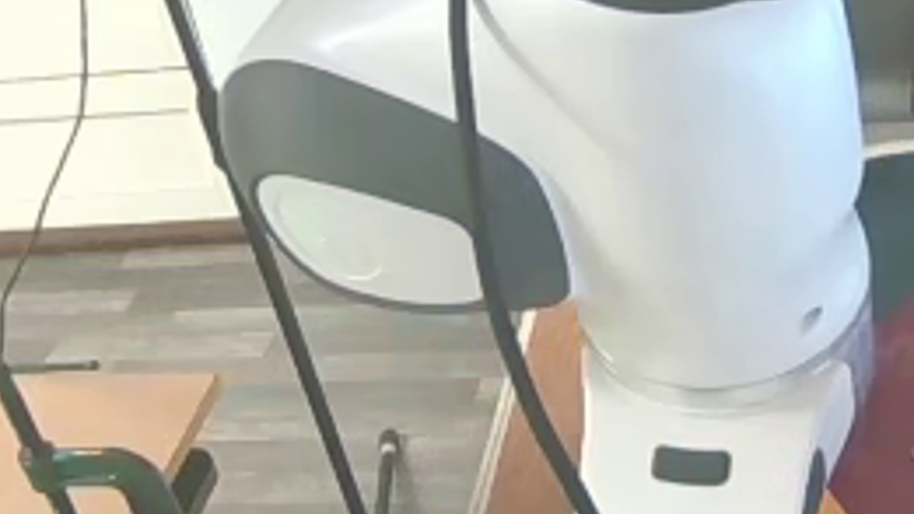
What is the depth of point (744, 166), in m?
0.325
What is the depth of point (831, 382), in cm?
38.8
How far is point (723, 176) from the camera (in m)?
0.326
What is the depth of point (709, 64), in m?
0.308
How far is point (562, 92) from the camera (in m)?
0.323
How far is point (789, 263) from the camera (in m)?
0.353
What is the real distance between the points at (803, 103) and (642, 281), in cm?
6.8
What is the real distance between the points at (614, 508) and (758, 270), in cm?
8.4
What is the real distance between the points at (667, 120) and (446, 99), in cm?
6.1
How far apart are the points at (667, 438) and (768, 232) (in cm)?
8.0
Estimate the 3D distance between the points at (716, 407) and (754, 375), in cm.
1.5
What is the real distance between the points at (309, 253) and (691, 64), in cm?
13.7
